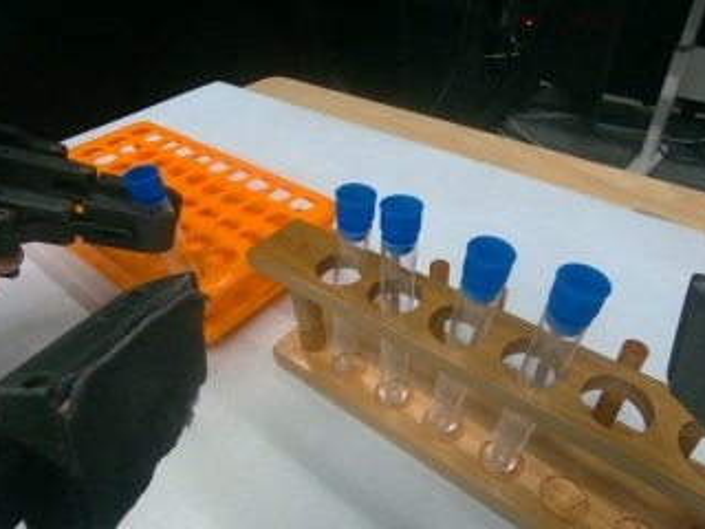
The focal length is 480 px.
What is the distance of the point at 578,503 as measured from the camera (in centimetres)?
19.3

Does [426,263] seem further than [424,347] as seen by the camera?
Yes

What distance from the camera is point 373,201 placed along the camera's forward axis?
0.184 m

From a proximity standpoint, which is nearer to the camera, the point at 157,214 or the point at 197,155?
the point at 157,214

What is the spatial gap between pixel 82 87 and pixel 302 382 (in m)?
1.130

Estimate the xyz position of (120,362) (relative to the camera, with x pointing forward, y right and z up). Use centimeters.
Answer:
(6.5, -3.0, -1.3)

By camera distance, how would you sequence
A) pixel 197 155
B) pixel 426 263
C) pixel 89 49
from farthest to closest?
pixel 89 49, pixel 197 155, pixel 426 263

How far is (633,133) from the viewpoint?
5.791ft

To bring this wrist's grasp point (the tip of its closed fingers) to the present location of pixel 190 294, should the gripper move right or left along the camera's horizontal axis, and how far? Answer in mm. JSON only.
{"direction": "left", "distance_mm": 44}

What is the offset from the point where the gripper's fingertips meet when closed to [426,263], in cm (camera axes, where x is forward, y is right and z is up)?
(23.0, 3.6, 0.7)

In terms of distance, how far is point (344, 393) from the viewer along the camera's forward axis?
24.8cm

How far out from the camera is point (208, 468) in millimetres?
239

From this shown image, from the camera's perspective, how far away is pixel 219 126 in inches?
21.43

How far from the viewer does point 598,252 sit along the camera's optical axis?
333mm

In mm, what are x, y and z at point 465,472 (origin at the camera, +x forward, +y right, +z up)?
(209, 51, -93)

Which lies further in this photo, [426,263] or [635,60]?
[635,60]

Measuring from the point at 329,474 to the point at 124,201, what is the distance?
0.542 ft

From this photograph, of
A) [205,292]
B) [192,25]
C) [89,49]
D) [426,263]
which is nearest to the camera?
[205,292]

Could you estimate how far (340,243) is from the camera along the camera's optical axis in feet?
0.647

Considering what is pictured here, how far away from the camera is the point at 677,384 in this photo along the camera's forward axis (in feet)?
0.266

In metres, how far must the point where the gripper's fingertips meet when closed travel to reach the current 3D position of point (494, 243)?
0.056

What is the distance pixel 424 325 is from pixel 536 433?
89mm

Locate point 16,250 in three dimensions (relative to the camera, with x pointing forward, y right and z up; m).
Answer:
(0.213, -0.142, 0.006)

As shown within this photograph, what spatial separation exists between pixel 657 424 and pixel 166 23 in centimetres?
141.1

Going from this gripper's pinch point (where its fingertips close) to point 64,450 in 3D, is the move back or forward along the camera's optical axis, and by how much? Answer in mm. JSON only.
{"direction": "back", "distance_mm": 55}

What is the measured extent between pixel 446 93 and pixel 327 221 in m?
1.394

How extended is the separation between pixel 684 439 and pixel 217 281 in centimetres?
22.4
